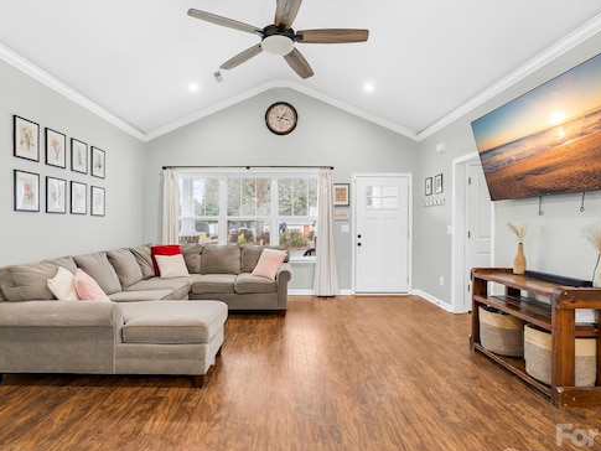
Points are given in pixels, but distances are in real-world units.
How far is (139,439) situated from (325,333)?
7.57ft

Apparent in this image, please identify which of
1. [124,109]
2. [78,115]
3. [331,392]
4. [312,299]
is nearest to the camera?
[331,392]

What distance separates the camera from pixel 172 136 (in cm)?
604

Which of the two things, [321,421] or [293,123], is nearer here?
[321,421]

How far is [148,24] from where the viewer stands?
11.0ft

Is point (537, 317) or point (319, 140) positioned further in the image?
point (319, 140)

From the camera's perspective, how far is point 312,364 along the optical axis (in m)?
3.02

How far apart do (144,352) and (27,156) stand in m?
2.14

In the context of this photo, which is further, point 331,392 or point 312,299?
point 312,299

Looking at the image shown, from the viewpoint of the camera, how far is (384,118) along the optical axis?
6077 mm

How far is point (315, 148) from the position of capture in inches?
241

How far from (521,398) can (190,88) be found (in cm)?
497

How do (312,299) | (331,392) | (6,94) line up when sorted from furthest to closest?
(312,299) → (6,94) → (331,392)

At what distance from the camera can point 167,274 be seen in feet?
16.1

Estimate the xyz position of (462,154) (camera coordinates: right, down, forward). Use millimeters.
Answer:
(2015, -883, 4677)

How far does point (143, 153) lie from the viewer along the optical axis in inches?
235

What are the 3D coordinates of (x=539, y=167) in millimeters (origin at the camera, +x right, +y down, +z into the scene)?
(1896, -455, 3005)

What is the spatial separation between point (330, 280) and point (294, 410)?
371 centimetres

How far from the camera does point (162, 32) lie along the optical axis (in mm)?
3586

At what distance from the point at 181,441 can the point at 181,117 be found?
5.13 metres

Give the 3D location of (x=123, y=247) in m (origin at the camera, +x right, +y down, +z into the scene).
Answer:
(-2.58, 0.32, 5.26)

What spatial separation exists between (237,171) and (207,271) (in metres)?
1.78

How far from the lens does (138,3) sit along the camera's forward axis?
307 cm
